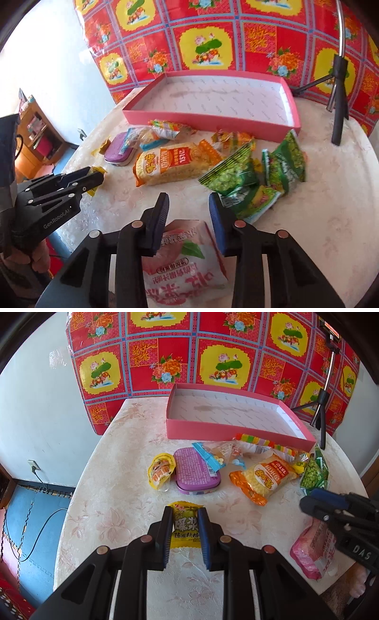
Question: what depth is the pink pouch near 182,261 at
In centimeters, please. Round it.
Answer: The camera is 8 cm from the pink pouch near 182,261.

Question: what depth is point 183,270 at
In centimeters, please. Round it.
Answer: The camera is 8 cm from point 183,270.

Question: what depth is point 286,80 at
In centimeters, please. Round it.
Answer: The camera is 23 cm from point 286,80.

